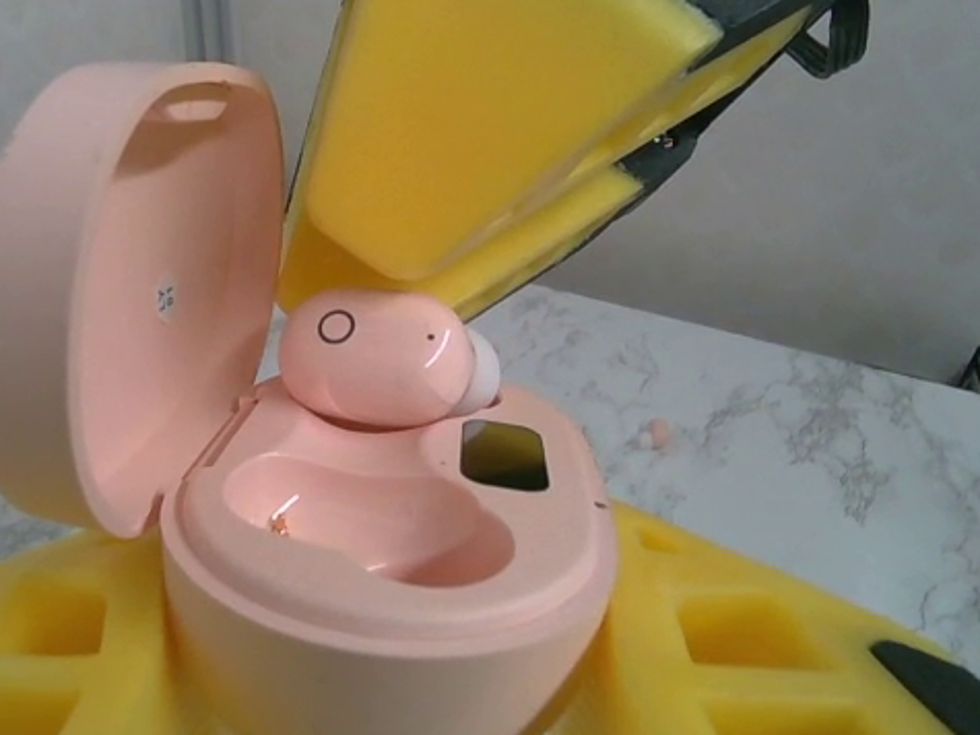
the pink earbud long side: 0.8 inches
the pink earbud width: 0.6 inches
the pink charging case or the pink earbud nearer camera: The pink charging case
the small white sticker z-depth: 3.2 inches
